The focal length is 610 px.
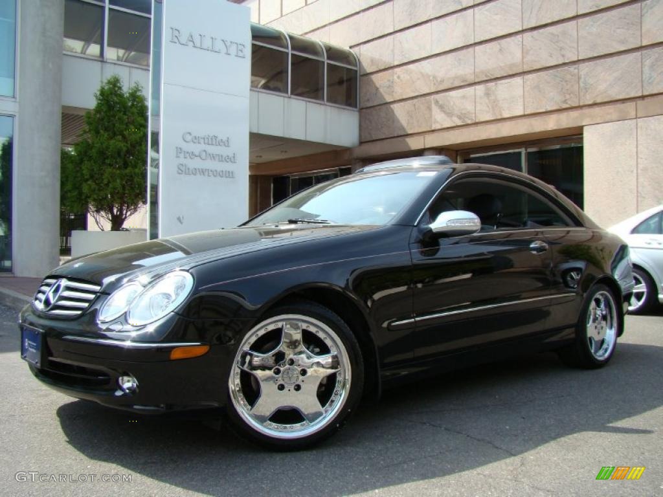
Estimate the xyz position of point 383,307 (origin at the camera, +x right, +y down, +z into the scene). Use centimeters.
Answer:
(27, 31, 320)

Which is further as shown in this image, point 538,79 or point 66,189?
point 538,79

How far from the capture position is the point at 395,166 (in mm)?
4387

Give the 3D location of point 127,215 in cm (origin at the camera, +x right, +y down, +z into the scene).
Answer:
(-413, -67, 1229)

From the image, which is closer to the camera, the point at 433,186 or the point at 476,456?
the point at 476,456

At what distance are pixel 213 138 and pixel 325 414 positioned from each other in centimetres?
731

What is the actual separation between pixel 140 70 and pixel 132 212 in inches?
198

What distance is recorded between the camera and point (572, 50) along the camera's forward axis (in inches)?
571

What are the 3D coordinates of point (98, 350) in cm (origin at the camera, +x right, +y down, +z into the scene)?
(-102, 45, 267)

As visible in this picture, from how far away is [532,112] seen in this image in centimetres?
1541

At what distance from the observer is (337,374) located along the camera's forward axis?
9.89ft

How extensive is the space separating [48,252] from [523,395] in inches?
429

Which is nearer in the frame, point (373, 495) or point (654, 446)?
point (373, 495)

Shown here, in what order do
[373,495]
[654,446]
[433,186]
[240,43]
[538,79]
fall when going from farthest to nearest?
[538,79] > [240,43] > [433,186] > [654,446] > [373,495]

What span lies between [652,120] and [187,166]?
10018mm

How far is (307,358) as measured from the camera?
115 inches

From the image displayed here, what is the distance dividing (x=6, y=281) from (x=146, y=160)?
131 inches

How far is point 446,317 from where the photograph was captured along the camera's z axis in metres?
3.47

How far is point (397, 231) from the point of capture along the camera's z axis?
11.3 feet

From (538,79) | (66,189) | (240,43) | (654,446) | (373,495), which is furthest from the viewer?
(538,79)

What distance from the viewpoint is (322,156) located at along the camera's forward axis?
846 inches

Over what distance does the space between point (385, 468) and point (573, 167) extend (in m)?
14.6

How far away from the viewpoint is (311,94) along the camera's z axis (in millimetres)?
19297
